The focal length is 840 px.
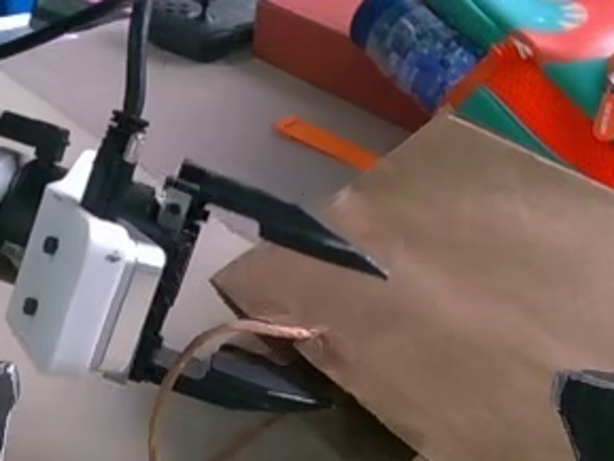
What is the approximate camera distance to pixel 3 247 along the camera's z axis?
297mm

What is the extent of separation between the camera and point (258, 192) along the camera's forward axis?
1.055 feet

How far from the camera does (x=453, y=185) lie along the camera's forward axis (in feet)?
1.312

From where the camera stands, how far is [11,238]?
0.296 meters

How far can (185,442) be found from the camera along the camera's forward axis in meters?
0.342

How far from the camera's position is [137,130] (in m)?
0.282

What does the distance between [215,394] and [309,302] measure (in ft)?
0.247

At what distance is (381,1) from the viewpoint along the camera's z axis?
1.861ft

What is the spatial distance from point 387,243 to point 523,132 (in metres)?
0.154

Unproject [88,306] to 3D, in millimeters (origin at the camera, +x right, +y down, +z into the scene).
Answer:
(-69, 24, 258)

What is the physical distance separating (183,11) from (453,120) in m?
0.378

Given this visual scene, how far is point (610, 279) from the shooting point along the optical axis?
1.120 ft

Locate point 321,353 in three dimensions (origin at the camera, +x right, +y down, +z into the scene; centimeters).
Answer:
(0.6, 5.1, 34.3)

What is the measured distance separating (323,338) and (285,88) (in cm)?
39.4

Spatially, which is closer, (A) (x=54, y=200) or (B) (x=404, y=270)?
(A) (x=54, y=200)

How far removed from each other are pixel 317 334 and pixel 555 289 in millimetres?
96

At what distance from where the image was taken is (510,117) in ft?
1.644

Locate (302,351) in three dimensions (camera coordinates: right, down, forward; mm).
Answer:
(-2, 51, 346)

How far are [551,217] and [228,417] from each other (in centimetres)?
16.3
